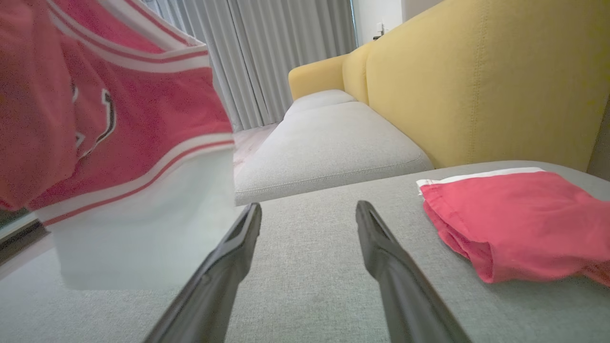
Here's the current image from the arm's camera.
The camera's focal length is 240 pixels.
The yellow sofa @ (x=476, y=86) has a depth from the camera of 18.1 inches.
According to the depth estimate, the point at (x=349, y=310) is 7.7 inches from the camera.
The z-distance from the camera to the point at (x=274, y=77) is 133.2 inches.
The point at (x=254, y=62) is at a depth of 130.2 inches.
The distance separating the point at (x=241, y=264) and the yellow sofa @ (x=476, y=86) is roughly 22.7 inches.
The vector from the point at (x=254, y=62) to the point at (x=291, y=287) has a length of 145.4 inches.
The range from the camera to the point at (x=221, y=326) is 2.6 inches.
